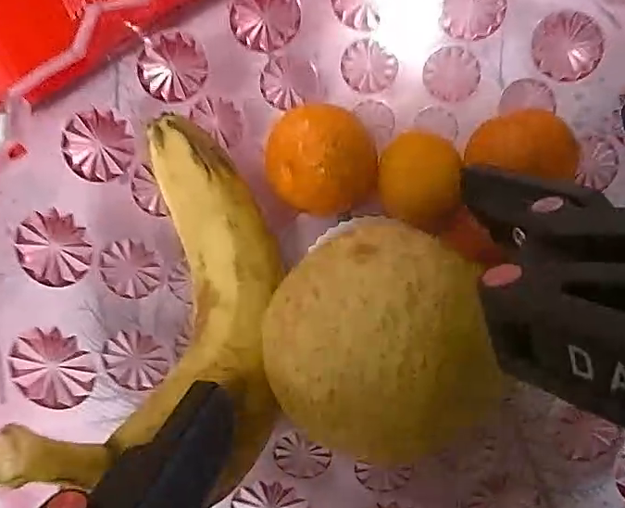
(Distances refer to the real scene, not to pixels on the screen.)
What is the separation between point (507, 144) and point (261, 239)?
3.35 inches

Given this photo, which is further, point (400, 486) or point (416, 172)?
point (416, 172)

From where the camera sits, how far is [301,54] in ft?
0.739

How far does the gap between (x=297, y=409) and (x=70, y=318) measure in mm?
90

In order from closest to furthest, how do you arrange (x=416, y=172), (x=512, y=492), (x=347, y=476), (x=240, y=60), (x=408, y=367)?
(x=408, y=367)
(x=512, y=492)
(x=347, y=476)
(x=416, y=172)
(x=240, y=60)

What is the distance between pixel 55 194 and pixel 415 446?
0.482ft

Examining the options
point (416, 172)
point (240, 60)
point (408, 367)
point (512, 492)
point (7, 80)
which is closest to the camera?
point (408, 367)

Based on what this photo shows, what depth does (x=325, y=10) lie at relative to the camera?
0.221 metres

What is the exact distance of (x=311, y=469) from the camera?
0.167 metres

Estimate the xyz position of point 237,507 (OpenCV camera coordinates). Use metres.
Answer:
(-0.024, 0.072, 0.152)

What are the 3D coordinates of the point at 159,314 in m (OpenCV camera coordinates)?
(-0.054, 0.021, 0.196)

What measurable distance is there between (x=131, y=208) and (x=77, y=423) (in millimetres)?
82

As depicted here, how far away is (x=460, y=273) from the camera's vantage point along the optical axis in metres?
0.131

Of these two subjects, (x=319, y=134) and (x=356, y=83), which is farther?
(x=356, y=83)

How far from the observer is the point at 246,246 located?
18.0 centimetres

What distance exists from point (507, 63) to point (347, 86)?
6.6 centimetres

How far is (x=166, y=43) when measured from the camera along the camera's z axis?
0.212m

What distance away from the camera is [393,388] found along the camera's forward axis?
12.1 cm

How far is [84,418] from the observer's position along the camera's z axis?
158 millimetres

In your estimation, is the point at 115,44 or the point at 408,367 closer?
the point at 408,367

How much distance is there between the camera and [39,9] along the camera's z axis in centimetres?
23.7

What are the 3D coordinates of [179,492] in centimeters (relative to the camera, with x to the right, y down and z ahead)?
(-2.4, 4.1, 9.1)

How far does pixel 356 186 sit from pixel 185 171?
0.059 m
